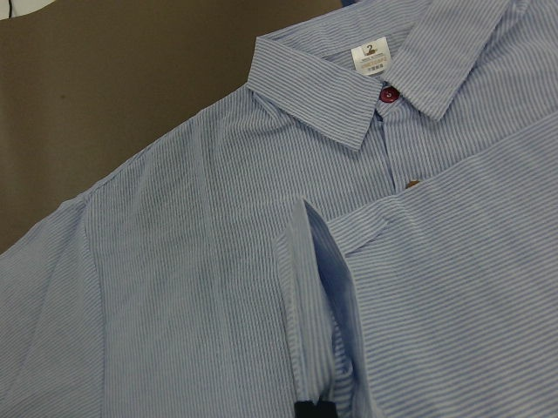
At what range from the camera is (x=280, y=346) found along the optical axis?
10.68 inches

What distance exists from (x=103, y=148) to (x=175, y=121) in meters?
0.075

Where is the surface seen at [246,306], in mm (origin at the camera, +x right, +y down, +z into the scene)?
(-24, 70, 286)

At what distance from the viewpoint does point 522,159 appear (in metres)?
0.246

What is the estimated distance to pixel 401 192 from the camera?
0.869 feet

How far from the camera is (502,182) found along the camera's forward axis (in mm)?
247

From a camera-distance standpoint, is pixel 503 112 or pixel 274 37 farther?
pixel 274 37

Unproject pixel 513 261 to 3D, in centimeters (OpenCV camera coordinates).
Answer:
(13.6, 3.2, 23.5)

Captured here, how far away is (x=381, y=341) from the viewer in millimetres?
241

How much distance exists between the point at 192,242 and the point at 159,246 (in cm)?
2.9

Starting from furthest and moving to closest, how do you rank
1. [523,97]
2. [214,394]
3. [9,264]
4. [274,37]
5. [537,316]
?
[9,264]
[274,37]
[214,394]
[523,97]
[537,316]

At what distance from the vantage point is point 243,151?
314 mm

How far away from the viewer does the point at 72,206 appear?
14.02 inches

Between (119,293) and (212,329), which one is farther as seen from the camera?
(119,293)

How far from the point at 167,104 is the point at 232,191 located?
104mm

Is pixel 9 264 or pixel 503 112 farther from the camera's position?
pixel 9 264

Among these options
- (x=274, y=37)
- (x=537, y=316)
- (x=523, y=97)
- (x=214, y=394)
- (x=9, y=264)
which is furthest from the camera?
(x=9, y=264)

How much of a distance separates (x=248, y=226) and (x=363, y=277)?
9.2 centimetres

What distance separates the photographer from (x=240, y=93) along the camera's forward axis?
0.325 metres

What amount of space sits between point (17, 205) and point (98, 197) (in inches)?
3.85

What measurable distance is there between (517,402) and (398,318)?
0.245ft

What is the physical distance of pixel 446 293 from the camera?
24.3 centimetres

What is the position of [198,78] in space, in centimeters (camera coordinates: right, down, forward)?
(-6.9, -10.9, 34.2)
